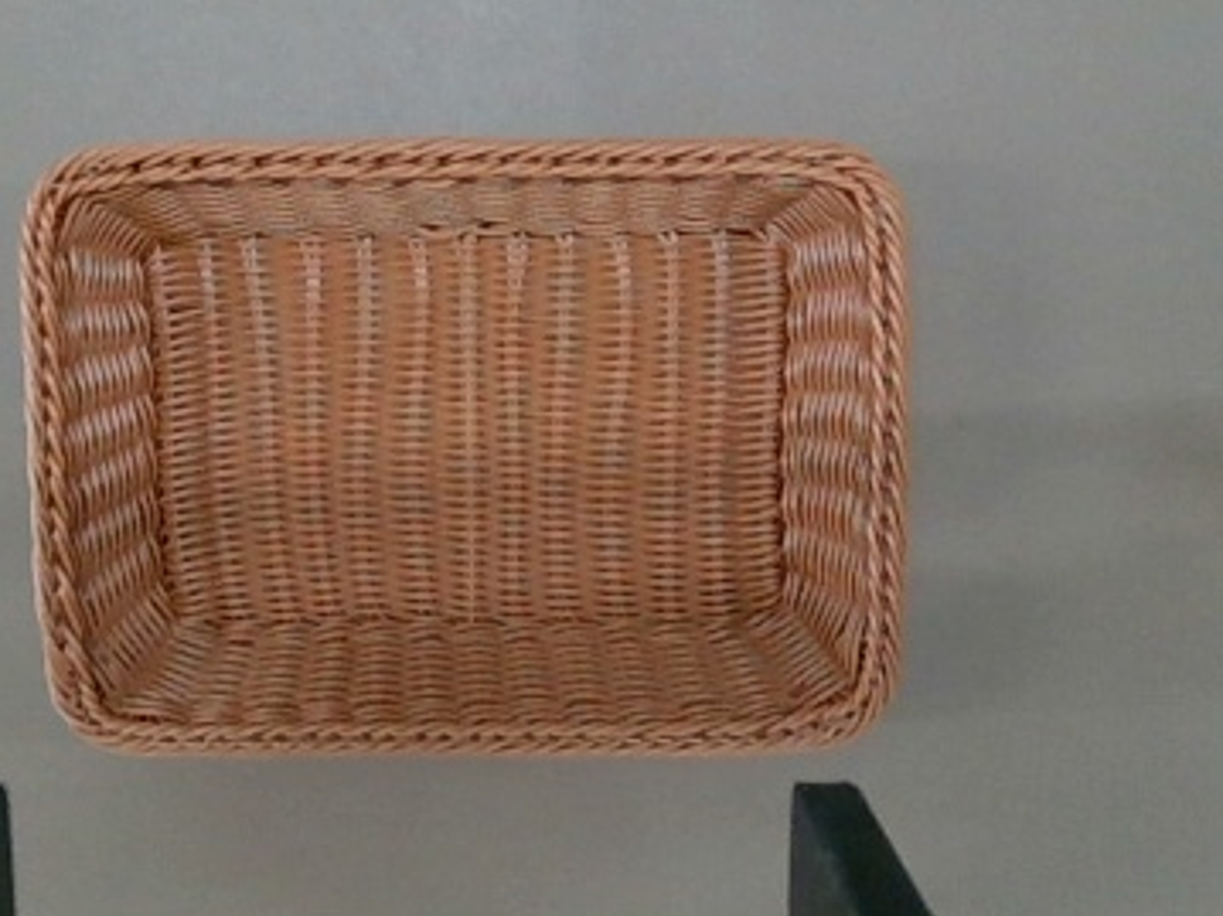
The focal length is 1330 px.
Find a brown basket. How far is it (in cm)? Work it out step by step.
Location: (444, 444)
Opposite edges: (32, 447), (904, 447)
Span in pixels = 904 - 32 = 872 px
Physical span: about 34.2 cm
Distance = focal length * physical span / span in pixels = 1330 * 34.2 / 872 = 52.2 cm
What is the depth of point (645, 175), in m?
0.510
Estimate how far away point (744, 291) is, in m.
0.568
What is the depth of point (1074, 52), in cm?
56.4
